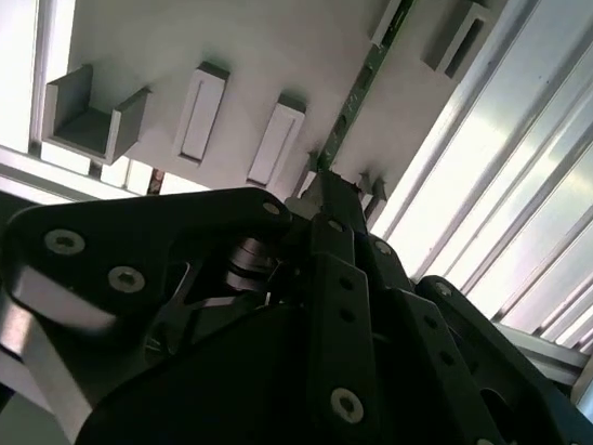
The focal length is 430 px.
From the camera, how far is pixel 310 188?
0.163 metres

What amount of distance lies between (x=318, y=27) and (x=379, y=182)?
0.098m

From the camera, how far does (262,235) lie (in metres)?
0.110

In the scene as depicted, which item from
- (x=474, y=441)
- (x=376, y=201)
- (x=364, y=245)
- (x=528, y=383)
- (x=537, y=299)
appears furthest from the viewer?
(x=537, y=299)

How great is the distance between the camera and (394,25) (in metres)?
0.205

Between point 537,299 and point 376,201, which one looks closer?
point 376,201

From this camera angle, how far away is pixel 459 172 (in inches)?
10.79

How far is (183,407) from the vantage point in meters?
0.062

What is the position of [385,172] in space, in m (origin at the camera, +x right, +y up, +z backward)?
(0.056, 0.031, -0.269)

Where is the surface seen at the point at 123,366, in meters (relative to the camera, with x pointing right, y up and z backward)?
(-0.029, -0.024, -0.072)

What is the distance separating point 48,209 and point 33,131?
0.240m

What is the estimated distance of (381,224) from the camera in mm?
298

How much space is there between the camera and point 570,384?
0.370m

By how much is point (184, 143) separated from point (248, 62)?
0.199 ft

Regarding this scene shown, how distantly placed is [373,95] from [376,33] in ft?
0.139

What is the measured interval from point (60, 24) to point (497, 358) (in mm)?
269

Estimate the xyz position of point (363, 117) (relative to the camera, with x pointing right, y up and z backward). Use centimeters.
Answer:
(3.9, 6.2, -25.0)

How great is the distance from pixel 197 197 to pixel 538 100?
0.747ft

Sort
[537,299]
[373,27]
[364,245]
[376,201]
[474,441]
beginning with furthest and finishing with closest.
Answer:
[537,299], [376,201], [373,27], [364,245], [474,441]

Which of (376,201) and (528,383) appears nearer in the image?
(528,383)

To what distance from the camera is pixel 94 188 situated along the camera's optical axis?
0.967ft

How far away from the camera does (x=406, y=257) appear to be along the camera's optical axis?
0.312 m

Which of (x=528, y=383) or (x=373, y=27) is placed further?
(x=373, y=27)
